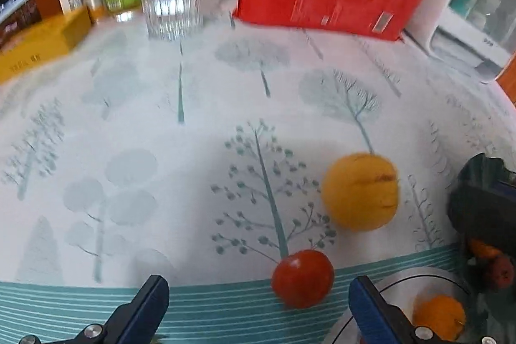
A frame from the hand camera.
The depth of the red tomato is 134 mm.
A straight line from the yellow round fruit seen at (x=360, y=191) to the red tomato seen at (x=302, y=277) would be 58 mm long.
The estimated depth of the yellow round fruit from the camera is 138 mm.
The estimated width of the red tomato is 36 mm.
